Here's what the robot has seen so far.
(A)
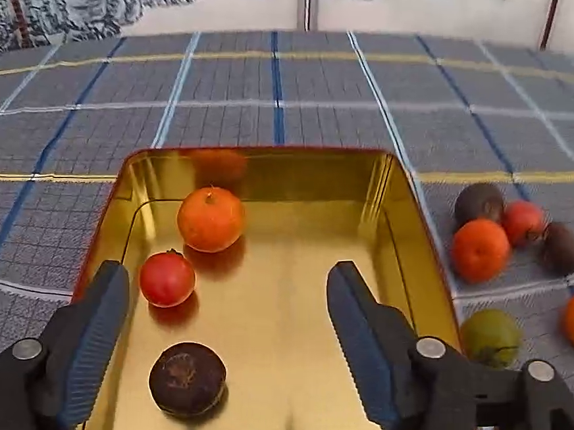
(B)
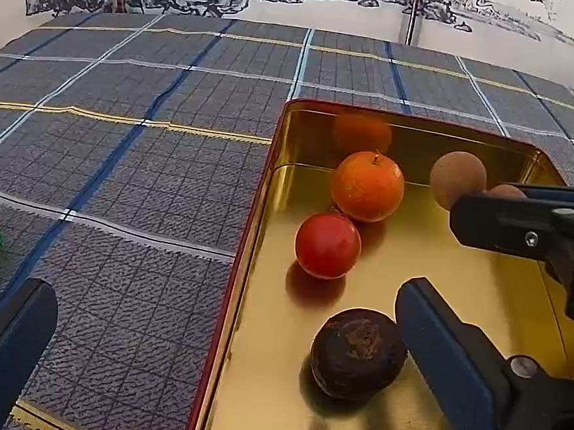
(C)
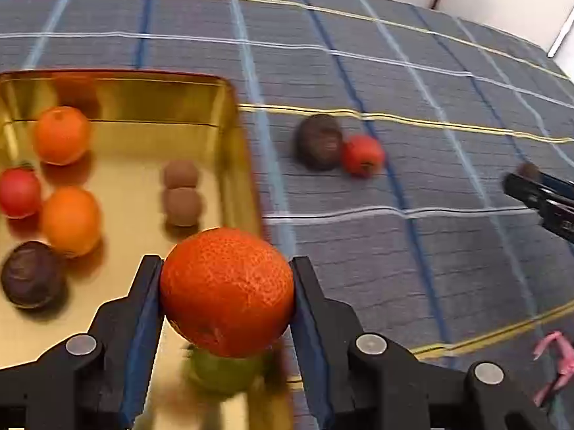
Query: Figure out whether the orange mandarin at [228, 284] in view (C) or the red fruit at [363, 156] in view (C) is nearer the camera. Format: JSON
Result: {"result": "orange mandarin"}
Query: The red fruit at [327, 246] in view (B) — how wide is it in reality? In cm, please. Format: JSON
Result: {"result_cm": 3.0}
